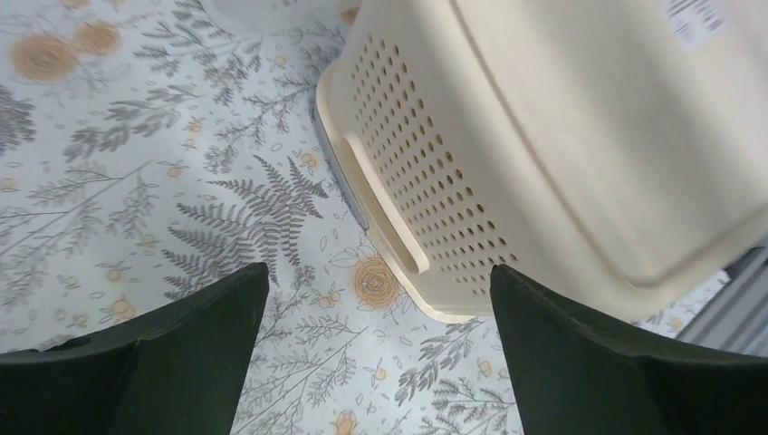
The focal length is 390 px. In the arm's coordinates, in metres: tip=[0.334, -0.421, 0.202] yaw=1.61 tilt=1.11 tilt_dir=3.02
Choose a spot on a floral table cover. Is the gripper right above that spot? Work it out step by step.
Floral table cover: pixel (167, 183)
Where the gripper would land: (314, 289)
Error right in the picture ≈ -0.120 m
Error up in the picture ≈ 0.081 m
Picture right, in the arm's axes = (cos(yaw), sin(yaw)) = (cos(1.61), sin(1.61)) = (-0.039, 0.999)
Picture up, in the arm's axes = (-sin(yaw), cos(yaw)) = (-0.999, -0.039)
Move = error right × picture right + error up × picture up = -0.120 × (-0.039, 0.999) + 0.081 × (-0.999, -0.039) = (-0.076, -0.123) m
Goal = tip + move = (0.334, -0.421) + (-0.076, -0.123) = (0.258, -0.544) m
Distance to move = √((-0.076)² + (-0.123)²) = 0.145 m
Lined up (within 0.02 m)? 0.145 ≥ 0.02, so no
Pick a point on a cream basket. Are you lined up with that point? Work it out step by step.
Cream basket: pixel (545, 126)
Where the gripper would land: (314, 289)
Error right in the picture ≈ 0.073 m
Error up in the picture ≈ 0.064 m
Picture right, in the arm's axes = (cos(yaw), sin(yaw)) = (cos(1.61), sin(1.61)) = (-0.039, 0.999)
Picture up, in the arm's axes = (-sin(yaw), cos(yaw)) = (-0.999, -0.039)
Move = error right × picture right + error up × picture up = 0.073 × (-0.039, 0.999) + 0.064 × (-0.999, -0.039) = (-0.067, 0.070) m
Goal = tip + move = (0.334, -0.421) + (-0.067, 0.070) = (0.267, -0.351) m
Distance to move = √((-0.067)² + 0.070²) = 0.097 m
Lined up (within 0.02 m)? 0.097 ≥ 0.02, so no
